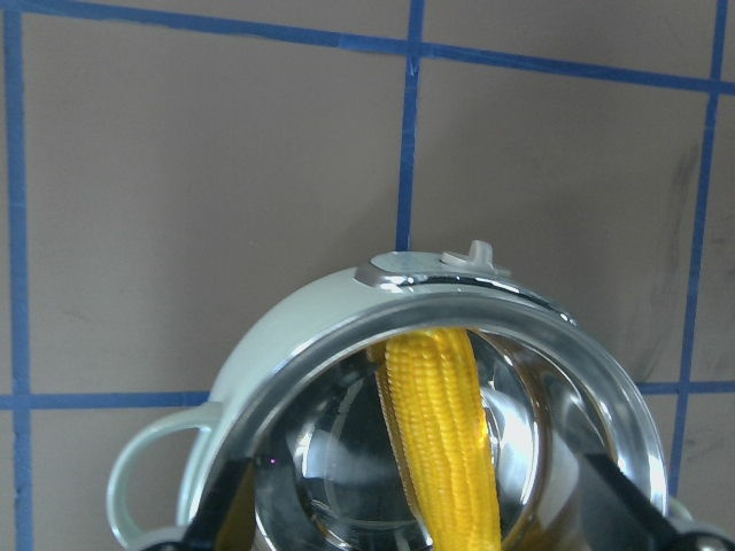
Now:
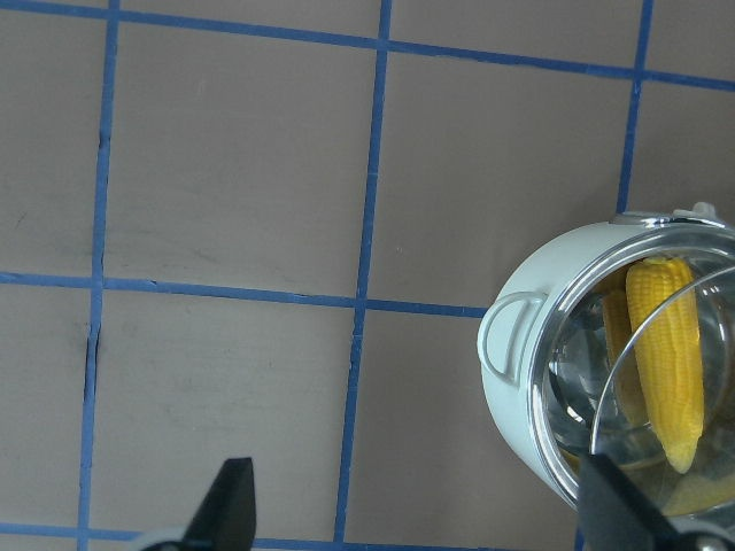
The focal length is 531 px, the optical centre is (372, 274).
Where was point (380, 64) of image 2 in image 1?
[12, 33]
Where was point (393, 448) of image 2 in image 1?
out of view
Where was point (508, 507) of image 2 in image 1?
out of view
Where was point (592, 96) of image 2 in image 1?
[350, 81]
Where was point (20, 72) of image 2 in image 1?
out of view
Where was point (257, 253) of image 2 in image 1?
out of view
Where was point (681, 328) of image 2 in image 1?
[456, 429]
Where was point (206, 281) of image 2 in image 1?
out of view
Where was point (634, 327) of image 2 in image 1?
[399, 424]
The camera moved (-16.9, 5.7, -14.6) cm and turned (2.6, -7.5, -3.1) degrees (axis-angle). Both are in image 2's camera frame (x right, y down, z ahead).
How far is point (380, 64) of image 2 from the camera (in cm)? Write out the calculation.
In image 1: (12, 33)
Lens distortion: small
With the camera's turn undone = (12, 33) rotated by (-2.6, 7.5, 3.1) degrees = (123, 62)
Shift in x = 123 - 380 = -257 px
Pixels from centre = 123 - 372 = -249 px
Depth = (focal length * move right - pixels from centre * move ahead) / shift = (531 * (-16.9) - (-249) * (-14.6)) / (-257) = (-8973.9 - 3635.4) / (-257) = -12609.3 / (-257) = 49.1 cm
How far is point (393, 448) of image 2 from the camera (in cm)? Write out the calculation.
In image 1: out of view, so can't triangulate
Estimated depth: about 51.1 cm
